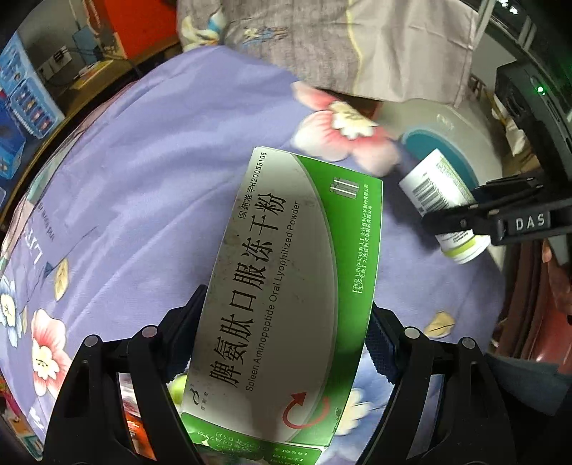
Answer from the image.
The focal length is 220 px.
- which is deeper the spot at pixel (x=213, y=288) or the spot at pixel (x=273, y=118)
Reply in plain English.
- The spot at pixel (x=273, y=118), I'd say.
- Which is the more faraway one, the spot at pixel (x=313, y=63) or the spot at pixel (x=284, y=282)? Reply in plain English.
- The more distant is the spot at pixel (x=313, y=63).
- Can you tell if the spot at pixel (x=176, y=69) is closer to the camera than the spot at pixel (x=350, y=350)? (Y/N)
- N
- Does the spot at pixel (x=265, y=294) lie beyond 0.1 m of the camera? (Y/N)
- N
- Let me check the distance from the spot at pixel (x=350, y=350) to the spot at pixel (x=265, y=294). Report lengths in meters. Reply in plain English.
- They're about 0.042 m apart.
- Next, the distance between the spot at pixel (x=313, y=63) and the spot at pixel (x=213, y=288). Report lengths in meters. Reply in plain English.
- They're about 0.512 m apart.
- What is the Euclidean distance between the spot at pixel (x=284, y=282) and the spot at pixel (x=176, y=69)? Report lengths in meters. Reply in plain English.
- 0.363 m
